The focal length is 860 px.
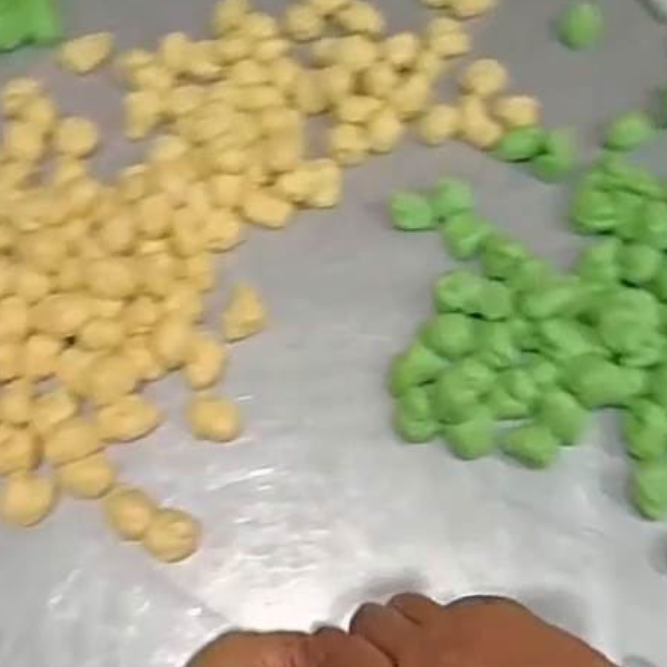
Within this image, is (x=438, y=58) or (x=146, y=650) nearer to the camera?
(x=146, y=650)

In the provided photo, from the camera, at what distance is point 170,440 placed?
0.551 metres

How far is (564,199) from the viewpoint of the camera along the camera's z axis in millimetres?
613

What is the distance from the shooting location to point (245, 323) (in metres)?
0.567

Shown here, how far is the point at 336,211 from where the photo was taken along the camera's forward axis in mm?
610

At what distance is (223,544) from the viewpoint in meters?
0.530

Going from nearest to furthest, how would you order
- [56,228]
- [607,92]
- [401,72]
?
[56,228], [401,72], [607,92]

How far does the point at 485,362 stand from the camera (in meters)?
0.557

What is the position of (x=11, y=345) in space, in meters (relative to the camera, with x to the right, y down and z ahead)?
(-0.211, 0.007, 0.558)

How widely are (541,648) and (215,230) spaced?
1.175 ft

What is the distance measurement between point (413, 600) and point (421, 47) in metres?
0.435

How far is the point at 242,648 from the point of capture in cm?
37.0

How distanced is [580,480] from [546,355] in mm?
79

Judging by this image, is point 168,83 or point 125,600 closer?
point 125,600

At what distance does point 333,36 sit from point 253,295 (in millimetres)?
230

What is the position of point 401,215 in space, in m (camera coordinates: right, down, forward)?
(0.047, -0.083, 0.601)

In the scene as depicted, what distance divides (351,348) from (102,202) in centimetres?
20.5

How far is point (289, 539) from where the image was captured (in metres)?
0.529

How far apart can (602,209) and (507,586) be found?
265mm

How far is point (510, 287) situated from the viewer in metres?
0.567

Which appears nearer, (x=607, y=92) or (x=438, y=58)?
(x=438, y=58)

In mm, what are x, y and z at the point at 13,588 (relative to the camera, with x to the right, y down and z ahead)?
(-189, 150, 510)

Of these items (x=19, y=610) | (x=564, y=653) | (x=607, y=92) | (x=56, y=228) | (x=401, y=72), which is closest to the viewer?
(x=564, y=653)
